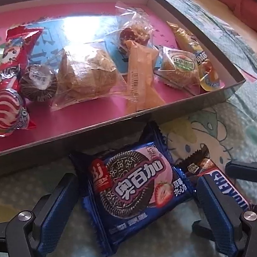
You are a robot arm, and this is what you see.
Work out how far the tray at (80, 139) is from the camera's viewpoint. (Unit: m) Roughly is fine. 0.11 metres.
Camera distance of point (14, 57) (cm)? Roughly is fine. 12 centimetres.
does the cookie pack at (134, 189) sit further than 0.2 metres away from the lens No.
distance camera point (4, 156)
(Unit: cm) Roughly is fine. 9 centimetres.
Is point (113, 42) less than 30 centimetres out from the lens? Yes.
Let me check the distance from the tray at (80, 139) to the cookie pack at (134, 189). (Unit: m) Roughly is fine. 0.04 metres.
